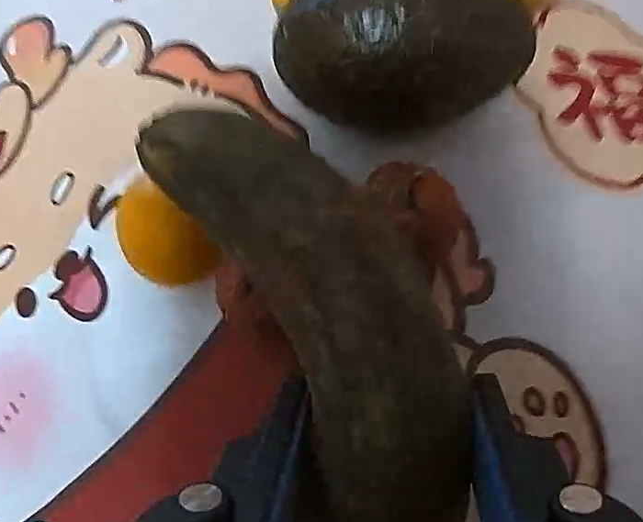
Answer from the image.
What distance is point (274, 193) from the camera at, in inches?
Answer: Approximately 4.1 in.
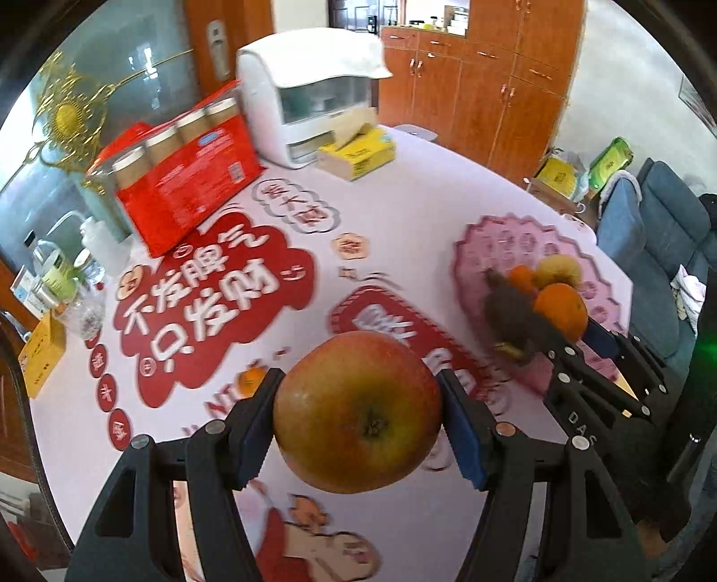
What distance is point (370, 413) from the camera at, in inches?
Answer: Approximately 3.2 in.
